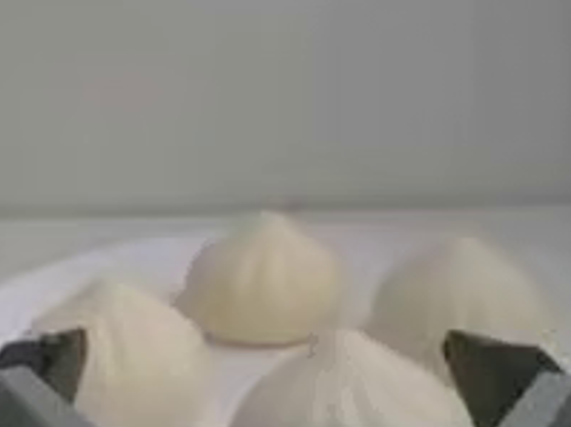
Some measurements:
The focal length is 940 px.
i need the depth for point <469, 75> 70.8 cm
Distance of point <446, 44> relative to point <394, 179>? 10.9 cm
Estimate how far from the lens point <41, 118> is. 66.7 cm
What is the Euclidean distance between point <469, 75> and point <90, 161>? 28.9 cm
What's the distance from my viewpoint to point <446, 44>? 69.9 cm
What is the depth value of point <251, 313>? 45.3 cm
Judging from the image, how far is point <549, 196> from point <41, 118>? 39.3 cm
